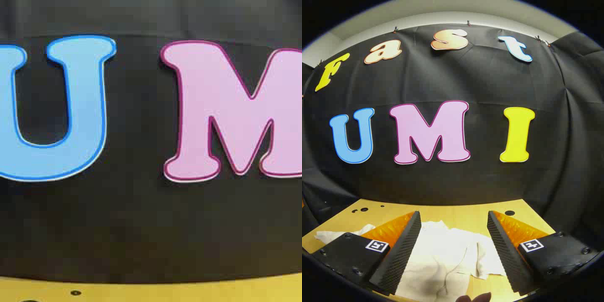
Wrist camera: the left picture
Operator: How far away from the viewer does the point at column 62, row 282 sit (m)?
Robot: 0.722 meters
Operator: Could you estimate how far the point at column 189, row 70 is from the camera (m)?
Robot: 0.594 meters
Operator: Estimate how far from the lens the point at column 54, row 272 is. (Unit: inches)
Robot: 27.3 inches
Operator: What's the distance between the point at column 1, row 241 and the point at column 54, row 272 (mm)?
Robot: 161 millimeters
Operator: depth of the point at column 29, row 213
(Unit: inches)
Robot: 24.8 inches
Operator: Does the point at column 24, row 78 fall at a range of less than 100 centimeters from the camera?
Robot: yes
